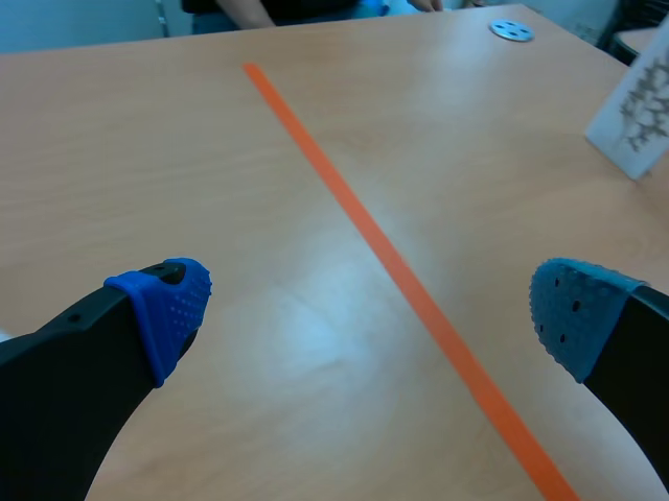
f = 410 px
0.9 metres — is point (299, 152) closer than that to the camera?
1: No 2: Yes
Answer: 2: Yes
Give me the direct distance from point (315, 236) to point (653, 170).
1: 0.630 metres 2: 0.429 metres 3: 0.927 metres 4: 1.363 metres
Answer: 2: 0.429 metres
What distance separates point (604, 258) from the camera?
1: 0.384 metres 2: 0.663 metres 3: 0.222 metres 4: 0.129 metres
Answer: 1: 0.384 metres
Please tell me the depth of point (315, 236) as seen from the camera.
1: 0.079 metres 2: 0.358 metres 3: 0.168 metres 4: 0.037 metres
Answer: 2: 0.358 metres
What's the z-distance of point (653, 170) from the camera?
1: 0.759 metres 2: 1.181 metres 3: 0.488 metres
Answer: 3: 0.488 metres
Estimate the camera's range to point (484, 324).
1: 0.322 metres 2: 0.067 metres 3: 0.703 metres 4: 0.147 metres
Answer: 1: 0.322 metres
Could you estimate how far point (331, 354) is from the camera?
1: 0.291 metres 2: 0.069 metres 3: 0.600 metres 4: 0.141 metres
Answer: 1: 0.291 metres
